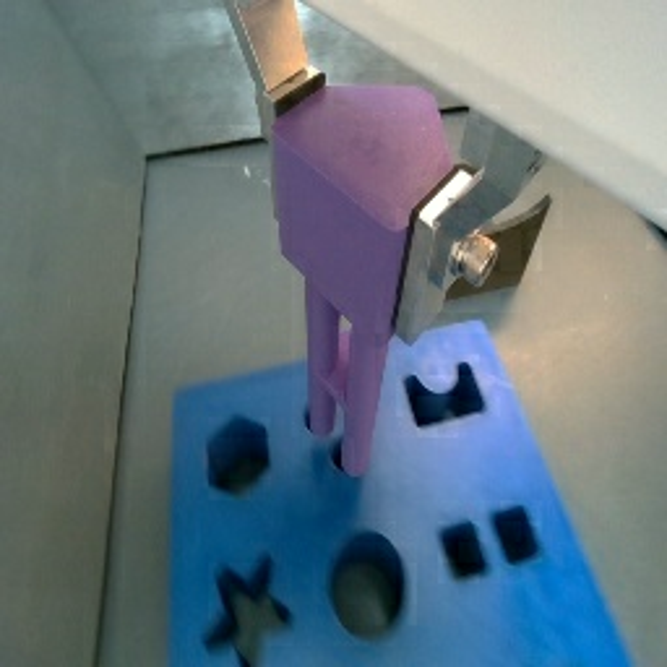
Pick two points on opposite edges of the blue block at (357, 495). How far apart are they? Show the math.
Actual size ≈ 22.9 cm
Edges: (173, 495), (556, 495)
Size in the image = 556 − 173 = 383 px
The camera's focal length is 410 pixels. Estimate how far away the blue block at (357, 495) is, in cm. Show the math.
Depth = focal length × actual size ÷ size in the image = 410 × 22.9 ÷ 383 = 24.5 cm
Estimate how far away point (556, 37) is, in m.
0.06
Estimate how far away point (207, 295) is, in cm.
38.6
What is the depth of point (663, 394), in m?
0.33
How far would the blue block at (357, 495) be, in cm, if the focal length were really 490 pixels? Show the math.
Depth = focal length × actual size ÷ size in the image = 490 × 22.9 ÷ 383 = 29.3 cm
